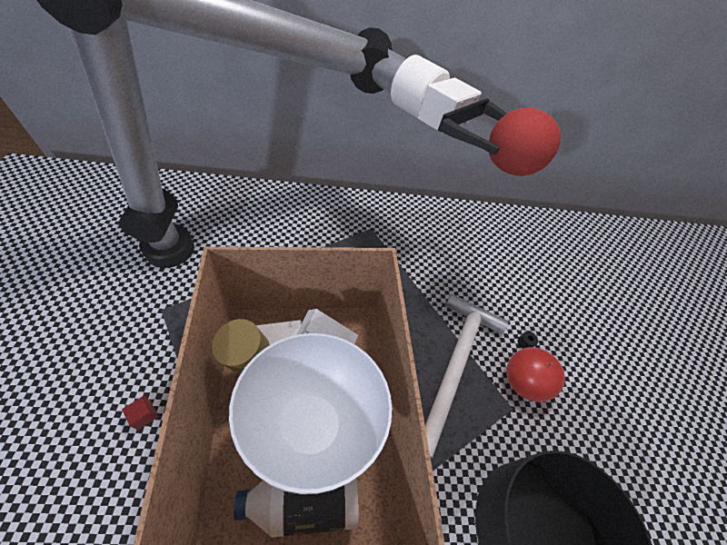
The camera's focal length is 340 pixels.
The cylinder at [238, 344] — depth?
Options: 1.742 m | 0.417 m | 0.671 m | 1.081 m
0.417 m
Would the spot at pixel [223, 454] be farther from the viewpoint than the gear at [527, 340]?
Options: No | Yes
No
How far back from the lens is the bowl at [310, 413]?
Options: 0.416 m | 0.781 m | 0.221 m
0.416 m
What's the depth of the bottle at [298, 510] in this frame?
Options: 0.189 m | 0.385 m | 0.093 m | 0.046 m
0.385 m
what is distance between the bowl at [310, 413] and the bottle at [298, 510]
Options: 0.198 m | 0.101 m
0.101 m
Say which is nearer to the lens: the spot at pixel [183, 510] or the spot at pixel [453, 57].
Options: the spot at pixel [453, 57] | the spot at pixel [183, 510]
the spot at pixel [183, 510]
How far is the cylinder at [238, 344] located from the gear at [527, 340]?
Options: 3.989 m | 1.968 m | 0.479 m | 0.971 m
0.479 m
